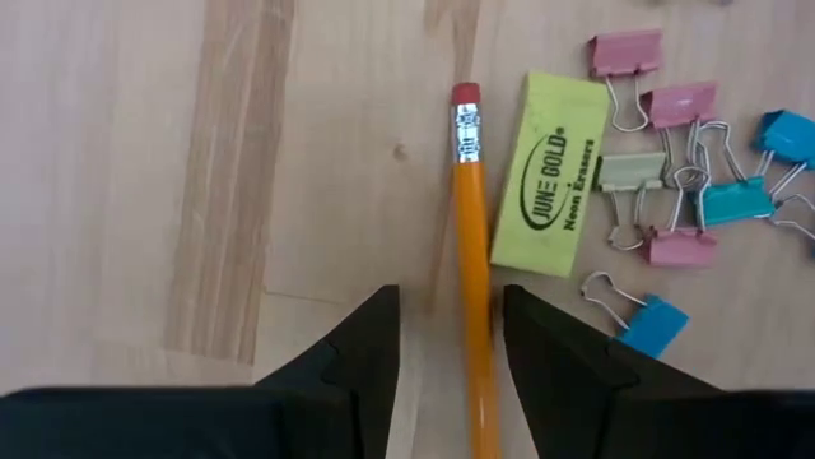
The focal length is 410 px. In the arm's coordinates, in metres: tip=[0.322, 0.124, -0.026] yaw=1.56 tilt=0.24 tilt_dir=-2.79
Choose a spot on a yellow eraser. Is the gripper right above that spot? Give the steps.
Yellow eraser: at (549, 172)
Where the gripper would land: (449, 302)
Error right in the picture ≈ 0.022 m
Error up in the picture ≈ 0.033 m
Picture right, in the arm's axes = (cos(yaw), sin(yaw)) = (cos(1.56), sin(1.56)) = (0.011, 1.000)
Picture up, in the arm's axes = (-sin(yaw), cos(yaw)) = (-1.000, 0.011)
Move = error right · picture right + error up · picture up = 0.022 · (0.011, 1.000) + 0.033 · (-1.000, 0.011) = (-0.033, 0.022) m
New position = tip + move = (0.322, 0.124) + (-0.033, 0.022) = (0.289, 0.146) m
Length of the move = √((-0.033)² + 0.022²) = 0.040 m
Lined up (within 0.02 m)? 0.040 ≥ 0.02, so no
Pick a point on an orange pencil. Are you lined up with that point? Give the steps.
Orange pencil: at (474, 267)
Where the gripper would land: (449, 302)
Error right in the picture ≈ 0.005 m
Error up in the picture ≈ 0.012 m
Picture right, in the arm's axes = (cos(yaw), sin(yaw)) = (cos(1.56), sin(1.56)) = (0.011, 1.000)
Picture up, in the arm's axes = (-sin(yaw), cos(yaw)) = (-1.000, 0.011)
Move = error right · picture right + error up · picture up = 0.005 · (0.011, 1.000) + 0.012 · (-1.000, 0.011) = (-0.012, 0.005) m
New position = tip + move = (0.322, 0.124) + (-0.012, 0.005) = (0.310, 0.129) m
Length of the move = √((-0.012)² + 0.005²) = 0.013 m
Lined up (within 0.02 m)? 0.013 < 0.02, so yes
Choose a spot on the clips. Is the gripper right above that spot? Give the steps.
Clips: at (732, 202)
Where the gripper would land: (449, 302)
Error right in the picture ≈ 0.061 m
Error up in the picture ≈ 0.028 m
Picture right, in the arm's axes = (cos(yaw), sin(yaw)) = (cos(1.56), sin(1.56)) = (0.011, 1.000)
Picture up, in the arm's axes = (-sin(yaw), cos(yaw)) = (-1.000, 0.011)
Move = error right · picture right + error up · picture up = 0.061 · (0.011, 1.000) + 0.028 · (-1.000, 0.011) = (-0.027, 0.061) m
New position = tip + move = (0.322, 0.124) + (-0.027, 0.061) = (0.295, 0.185) m
Length of the move = √((-0.027)² + 0.061²) = 0.067 m
Lined up (within 0.02 m)? 0.067 ≥ 0.02, so no
